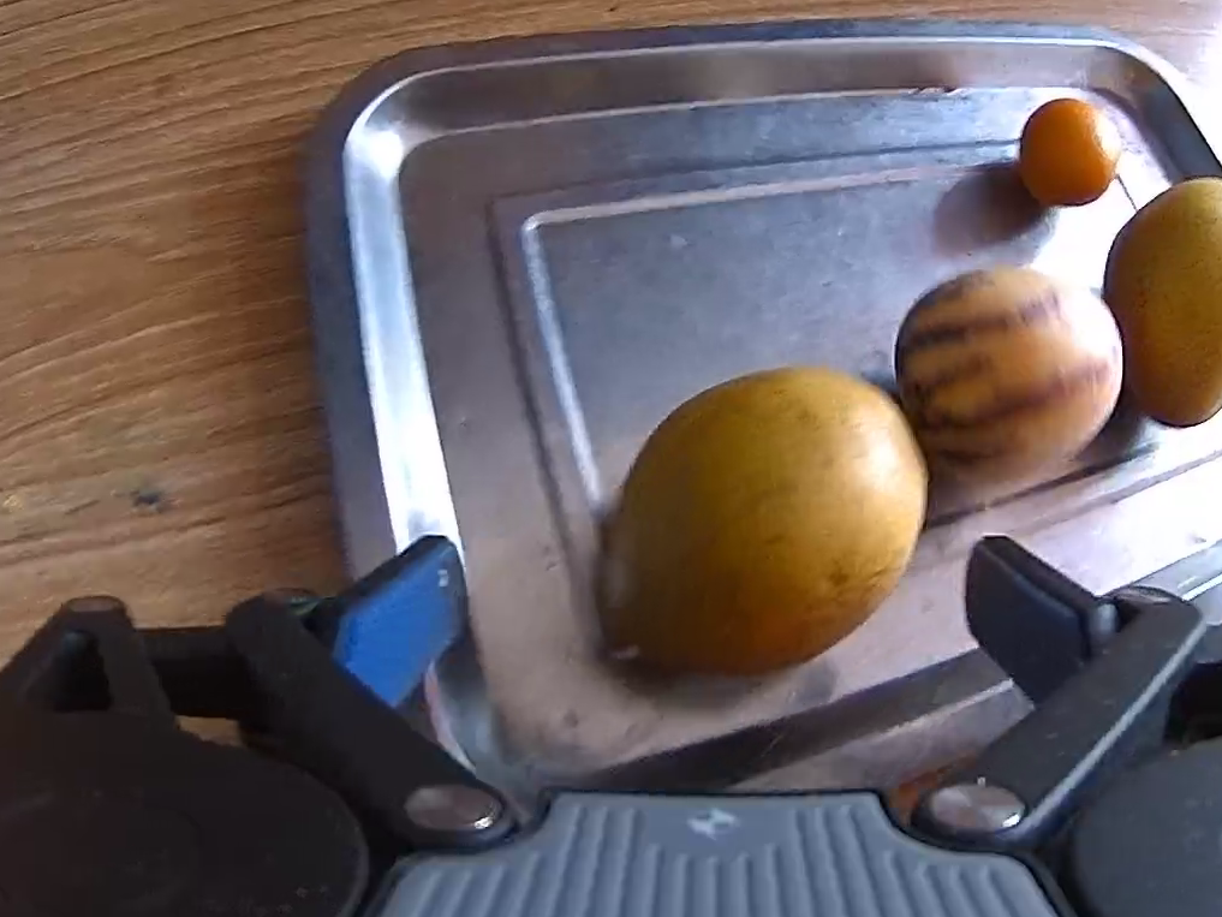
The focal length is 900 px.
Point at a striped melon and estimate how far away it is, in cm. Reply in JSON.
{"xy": [1003, 359], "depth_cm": 17.3}
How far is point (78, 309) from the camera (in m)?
0.182
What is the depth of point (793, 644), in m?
0.153
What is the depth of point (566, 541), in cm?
18.6
